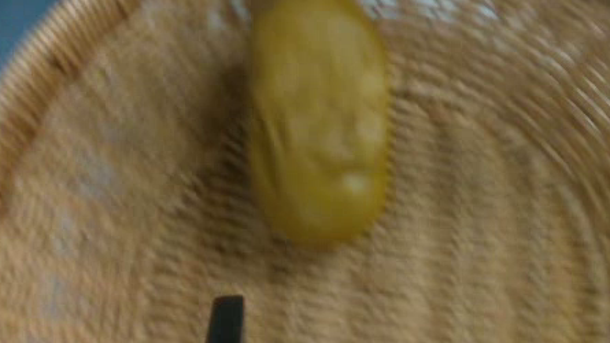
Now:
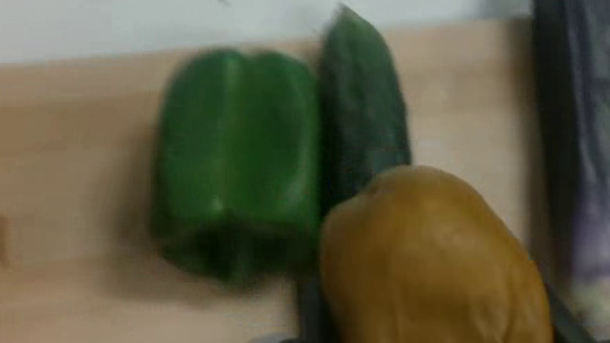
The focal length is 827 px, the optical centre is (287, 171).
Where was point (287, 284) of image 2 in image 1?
out of view
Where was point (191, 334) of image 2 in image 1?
out of view
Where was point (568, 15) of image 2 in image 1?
out of view
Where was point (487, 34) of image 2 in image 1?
out of view
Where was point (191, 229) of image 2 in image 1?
out of view
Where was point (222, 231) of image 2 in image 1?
out of view
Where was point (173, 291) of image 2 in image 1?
out of view
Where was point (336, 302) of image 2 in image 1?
moved
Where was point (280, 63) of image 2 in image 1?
out of view
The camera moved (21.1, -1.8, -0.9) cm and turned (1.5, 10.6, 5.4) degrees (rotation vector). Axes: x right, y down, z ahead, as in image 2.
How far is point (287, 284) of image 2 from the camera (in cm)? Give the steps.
Match in image 1: out of view, so can't triangulate
Depth ≈ 34.3 cm
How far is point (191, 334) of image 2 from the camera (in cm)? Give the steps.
Match in image 1: out of view, so can't triangulate
Depth ≈ 33.4 cm
